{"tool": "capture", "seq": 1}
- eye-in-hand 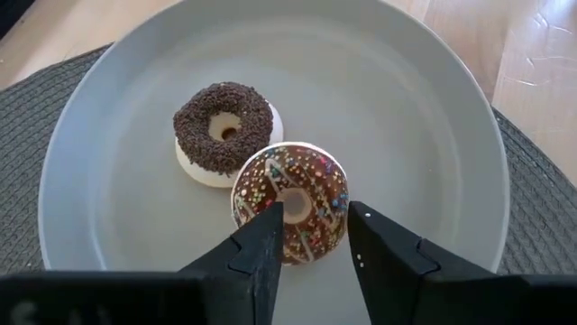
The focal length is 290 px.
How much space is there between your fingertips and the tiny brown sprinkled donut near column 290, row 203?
0.012 metres
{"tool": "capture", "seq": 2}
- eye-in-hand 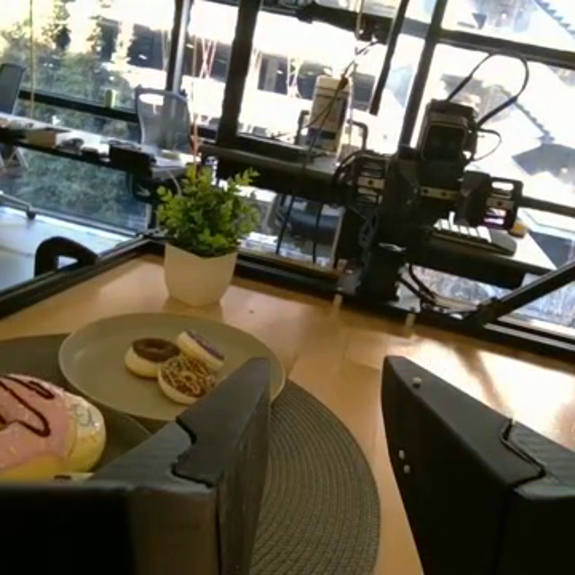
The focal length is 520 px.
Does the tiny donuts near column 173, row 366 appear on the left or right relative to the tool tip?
left
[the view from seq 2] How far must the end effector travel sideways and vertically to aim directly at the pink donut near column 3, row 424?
0.150 metres left, then 0.094 metres down
